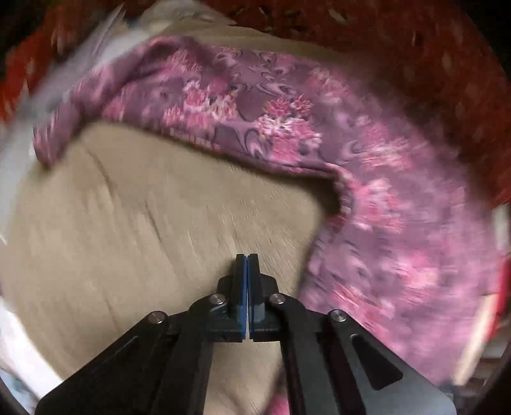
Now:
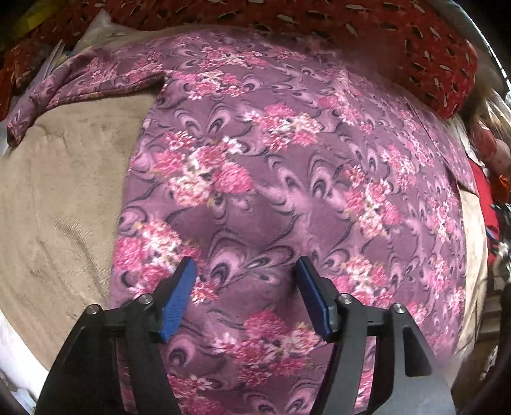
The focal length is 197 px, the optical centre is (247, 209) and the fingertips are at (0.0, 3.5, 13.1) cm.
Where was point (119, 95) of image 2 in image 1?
[255, 171]
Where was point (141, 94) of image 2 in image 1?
[291, 187]
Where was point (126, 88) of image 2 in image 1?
[273, 168]
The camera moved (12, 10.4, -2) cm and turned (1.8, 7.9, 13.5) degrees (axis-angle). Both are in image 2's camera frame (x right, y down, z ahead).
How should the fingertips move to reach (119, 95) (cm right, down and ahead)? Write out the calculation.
Same point in image 1: (255, 171)
Lens distortion: too large to triangulate
Depth ~ 15.6 cm
Right of the camera ~ -14.1 cm
Down from the camera ~ -12.7 cm
Offset = (right, down, depth) - fingertips = (-14.1, -12.7, 15.6) - (0.0, 3.5, 13.1) = (-14.1, -16.2, 2.5) cm
Between the fingers? no
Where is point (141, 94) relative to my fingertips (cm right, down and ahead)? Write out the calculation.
Same point in image 1: (291, 187)
Lens distortion: too large to triangulate
Depth ~ 15.8 cm
Right of the camera ~ -11.1 cm
Down from the camera ~ -12.1 cm
Offset = (right, down, depth) - fingertips = (-11.1, -12.1, 15.8) - (0.0, 3.5, 13.1) = (-11.1, -15.6, 2.7) cm
Between the fingers? no
